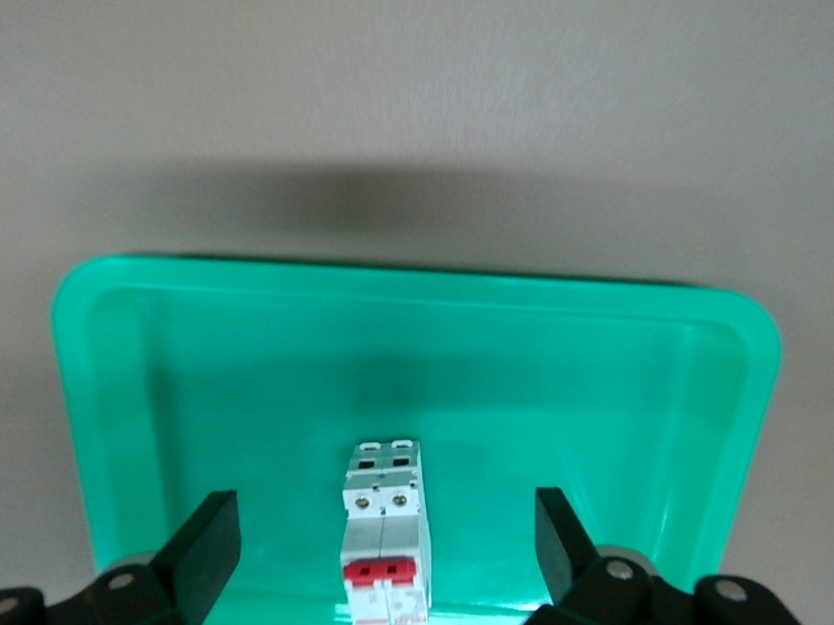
Looking at this photo directly, which side of the picture is the green tray at pixel (215, 374) on, left or right? -> Left.
Suppose the image is mirrored across its horizontal midline. Is the green tray at pixel (215, 374) then left or right of centre? -> Left.
